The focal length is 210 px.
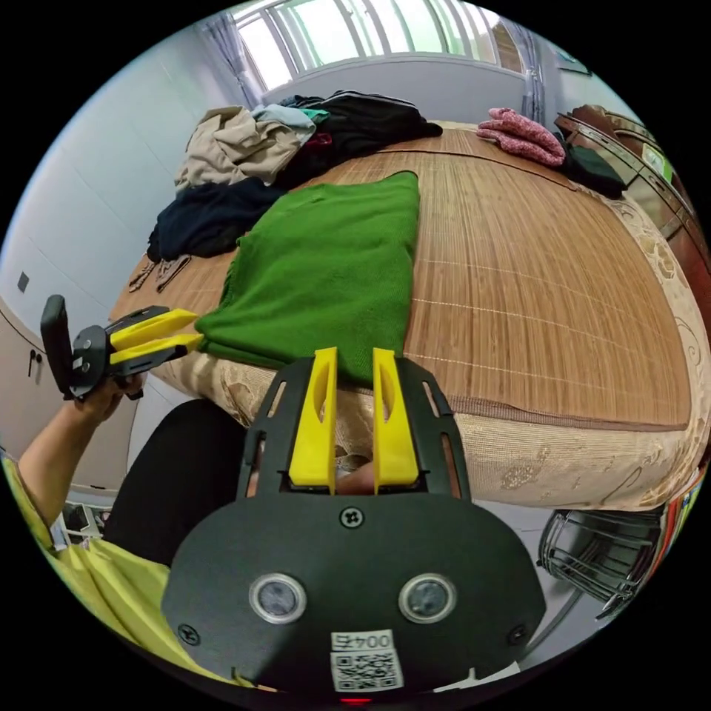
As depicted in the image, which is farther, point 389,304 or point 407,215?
point 407,215

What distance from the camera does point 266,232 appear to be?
26.8 centimetres

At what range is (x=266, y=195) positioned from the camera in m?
0.396

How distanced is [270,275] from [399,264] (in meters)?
0.161

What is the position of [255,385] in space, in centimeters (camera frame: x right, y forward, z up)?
(-12.2, 22.7, -2.9)

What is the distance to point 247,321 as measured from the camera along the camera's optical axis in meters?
0.230

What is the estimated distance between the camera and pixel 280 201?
13.05 inches

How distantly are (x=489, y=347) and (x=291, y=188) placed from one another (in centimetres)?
64.8

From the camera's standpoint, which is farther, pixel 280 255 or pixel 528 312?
pixel 280 255

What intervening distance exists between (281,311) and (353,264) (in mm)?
96

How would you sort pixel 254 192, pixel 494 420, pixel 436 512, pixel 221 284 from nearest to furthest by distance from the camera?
pixel 436 512, pixel 494 420, pixel 221 284, pixel 254 192

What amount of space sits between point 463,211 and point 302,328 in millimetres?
342

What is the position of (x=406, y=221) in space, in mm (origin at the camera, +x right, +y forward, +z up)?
(67, 237, 189)

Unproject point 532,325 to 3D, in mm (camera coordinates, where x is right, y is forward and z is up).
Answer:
(197, 180, 40)

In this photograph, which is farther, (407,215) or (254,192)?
(254,192)

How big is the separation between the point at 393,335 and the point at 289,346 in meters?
0.104

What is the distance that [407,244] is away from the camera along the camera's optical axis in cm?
22.8

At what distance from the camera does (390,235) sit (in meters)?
0.220

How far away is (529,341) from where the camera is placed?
17.5 cm

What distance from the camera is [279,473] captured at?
0.060 metres

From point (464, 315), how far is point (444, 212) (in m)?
0.225

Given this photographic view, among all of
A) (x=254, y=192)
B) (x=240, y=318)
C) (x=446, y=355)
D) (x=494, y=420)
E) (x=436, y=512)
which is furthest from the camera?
(x=254, y=192)

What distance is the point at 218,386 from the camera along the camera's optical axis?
0.806ft
